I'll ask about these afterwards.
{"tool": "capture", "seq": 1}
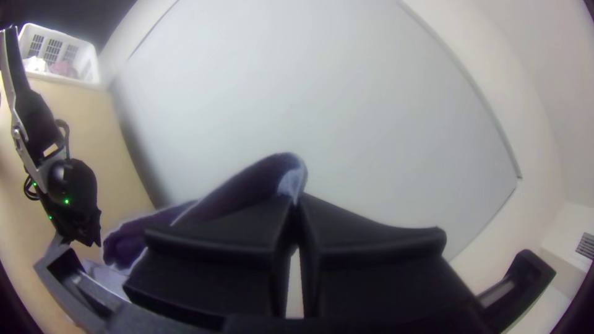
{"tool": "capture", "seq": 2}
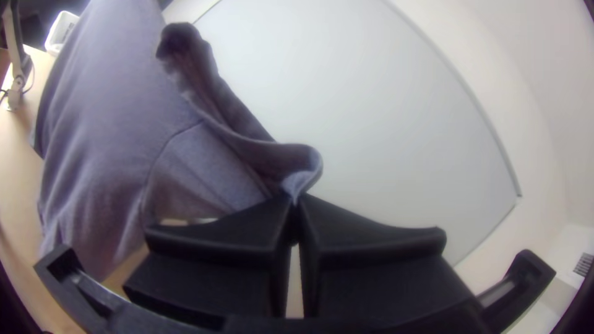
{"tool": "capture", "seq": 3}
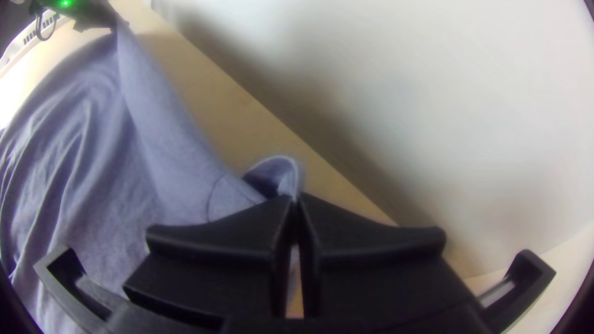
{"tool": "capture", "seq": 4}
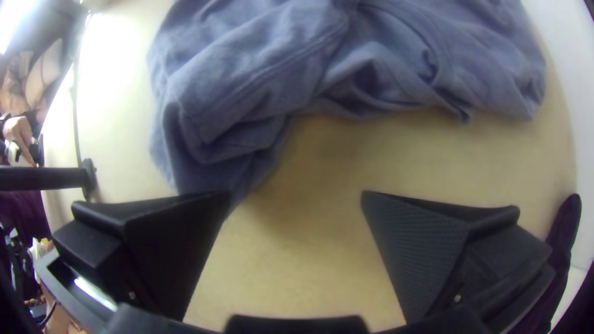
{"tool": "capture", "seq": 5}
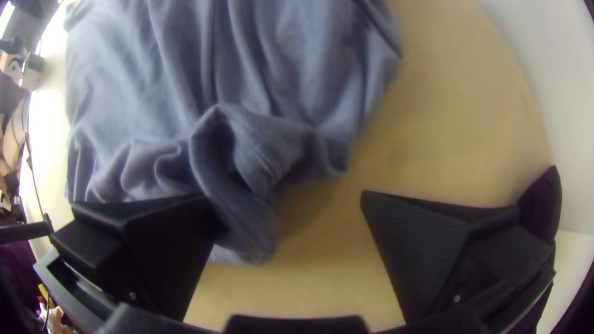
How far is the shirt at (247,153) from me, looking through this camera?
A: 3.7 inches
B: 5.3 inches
A

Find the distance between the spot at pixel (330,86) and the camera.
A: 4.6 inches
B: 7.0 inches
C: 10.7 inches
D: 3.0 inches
A

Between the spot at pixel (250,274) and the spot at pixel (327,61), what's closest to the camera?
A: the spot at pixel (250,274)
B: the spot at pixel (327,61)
B

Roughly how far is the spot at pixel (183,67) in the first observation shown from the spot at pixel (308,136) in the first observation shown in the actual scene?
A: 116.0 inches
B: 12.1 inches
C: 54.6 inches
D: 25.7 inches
D

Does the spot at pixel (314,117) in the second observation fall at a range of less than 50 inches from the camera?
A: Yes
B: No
A

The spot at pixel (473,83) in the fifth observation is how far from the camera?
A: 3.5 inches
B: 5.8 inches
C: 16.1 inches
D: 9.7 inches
B

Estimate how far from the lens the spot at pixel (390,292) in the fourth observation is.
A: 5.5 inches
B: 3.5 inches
A

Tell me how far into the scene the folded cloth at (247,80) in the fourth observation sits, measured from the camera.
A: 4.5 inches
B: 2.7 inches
A

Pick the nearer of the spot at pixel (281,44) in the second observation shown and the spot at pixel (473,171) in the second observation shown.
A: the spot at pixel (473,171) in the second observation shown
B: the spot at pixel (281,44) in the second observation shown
A

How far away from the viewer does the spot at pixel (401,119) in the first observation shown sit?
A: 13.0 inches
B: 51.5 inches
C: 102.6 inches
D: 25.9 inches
D

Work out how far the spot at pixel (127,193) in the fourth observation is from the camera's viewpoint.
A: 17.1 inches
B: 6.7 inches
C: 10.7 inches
B

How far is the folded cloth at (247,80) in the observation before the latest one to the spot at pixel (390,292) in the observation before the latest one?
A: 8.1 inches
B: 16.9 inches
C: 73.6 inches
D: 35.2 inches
A

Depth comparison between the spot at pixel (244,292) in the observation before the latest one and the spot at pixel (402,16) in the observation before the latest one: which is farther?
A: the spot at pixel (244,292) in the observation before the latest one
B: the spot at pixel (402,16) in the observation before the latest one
A

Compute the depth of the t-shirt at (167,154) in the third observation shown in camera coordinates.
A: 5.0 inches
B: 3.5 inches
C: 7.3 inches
C

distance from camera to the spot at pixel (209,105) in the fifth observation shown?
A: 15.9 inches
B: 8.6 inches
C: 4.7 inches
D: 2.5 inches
C

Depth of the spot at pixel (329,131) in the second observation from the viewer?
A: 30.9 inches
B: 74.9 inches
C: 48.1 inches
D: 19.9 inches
A

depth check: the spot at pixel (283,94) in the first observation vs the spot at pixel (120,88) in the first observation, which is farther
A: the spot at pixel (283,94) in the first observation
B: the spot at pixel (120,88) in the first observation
B

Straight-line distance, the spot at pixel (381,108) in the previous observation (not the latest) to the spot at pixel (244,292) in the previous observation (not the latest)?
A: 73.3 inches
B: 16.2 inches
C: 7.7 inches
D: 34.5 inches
C

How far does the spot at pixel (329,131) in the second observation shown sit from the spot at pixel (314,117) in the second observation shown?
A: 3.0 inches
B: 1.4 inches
A

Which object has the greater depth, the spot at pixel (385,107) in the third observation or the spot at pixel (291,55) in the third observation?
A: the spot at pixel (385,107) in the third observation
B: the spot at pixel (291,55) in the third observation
B

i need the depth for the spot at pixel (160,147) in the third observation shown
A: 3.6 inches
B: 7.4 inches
B

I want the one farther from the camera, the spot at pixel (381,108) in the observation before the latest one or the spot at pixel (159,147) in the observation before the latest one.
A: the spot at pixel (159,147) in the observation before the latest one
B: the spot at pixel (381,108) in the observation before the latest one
B

